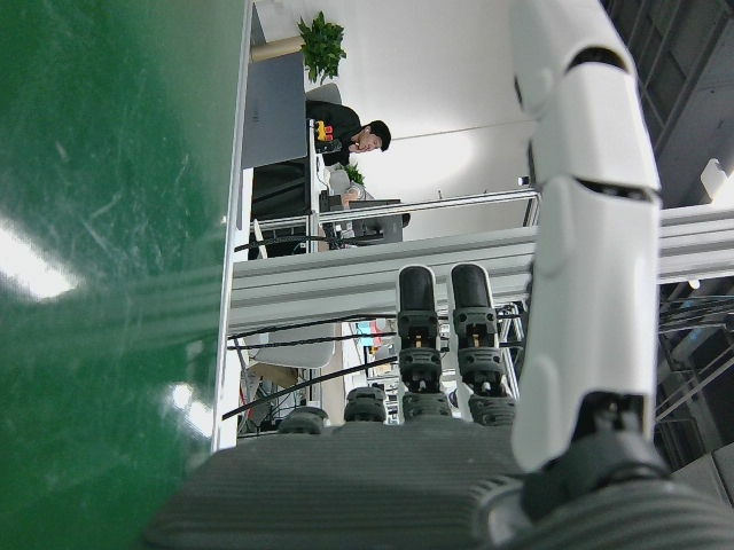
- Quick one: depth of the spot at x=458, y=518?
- 7.6 centimeters.
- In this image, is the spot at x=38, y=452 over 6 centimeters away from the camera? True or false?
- True.
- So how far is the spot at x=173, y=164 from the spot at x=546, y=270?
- 22.3 centimeters.
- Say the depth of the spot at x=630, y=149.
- 8.8 centimeters.
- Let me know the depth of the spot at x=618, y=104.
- 9.2 centimeters.
